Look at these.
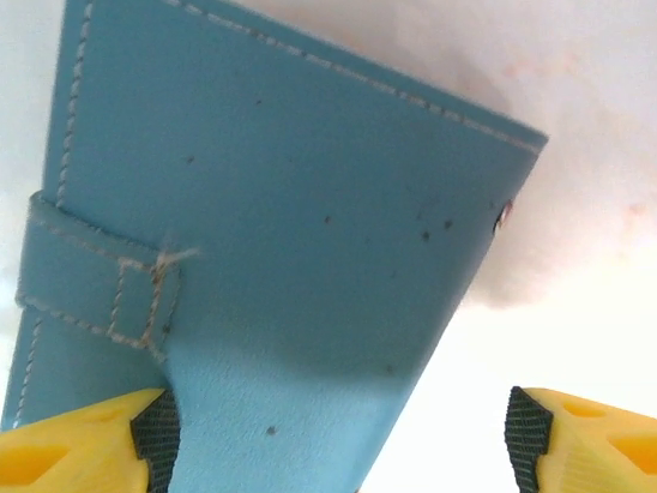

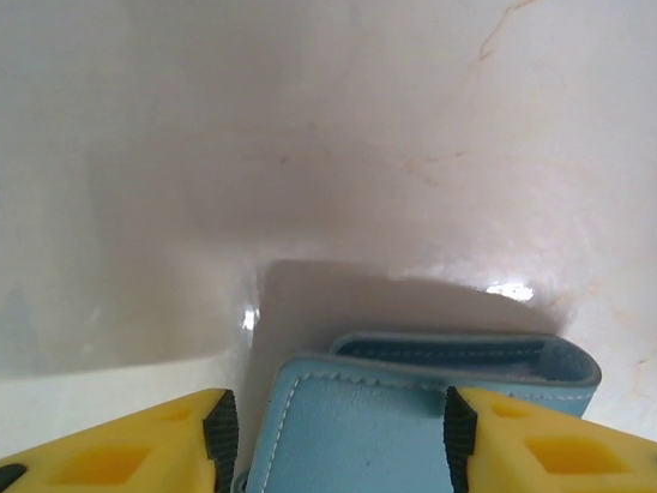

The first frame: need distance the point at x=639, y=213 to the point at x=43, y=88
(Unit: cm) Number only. 12.0
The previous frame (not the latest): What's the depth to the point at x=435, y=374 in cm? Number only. 11.2
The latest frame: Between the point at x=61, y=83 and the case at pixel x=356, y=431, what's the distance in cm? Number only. 8.0
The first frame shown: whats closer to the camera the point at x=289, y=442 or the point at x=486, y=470 point at x=289, y=442
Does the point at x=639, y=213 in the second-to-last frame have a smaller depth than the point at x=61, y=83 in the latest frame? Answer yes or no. no
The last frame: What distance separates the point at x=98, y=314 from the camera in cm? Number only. 9.2
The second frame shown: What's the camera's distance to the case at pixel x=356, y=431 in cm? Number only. 9.2
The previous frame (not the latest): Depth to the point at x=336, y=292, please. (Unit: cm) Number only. 8.9
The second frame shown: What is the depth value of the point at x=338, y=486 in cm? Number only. 9.7
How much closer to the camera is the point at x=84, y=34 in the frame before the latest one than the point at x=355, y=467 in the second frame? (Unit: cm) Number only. 2.3
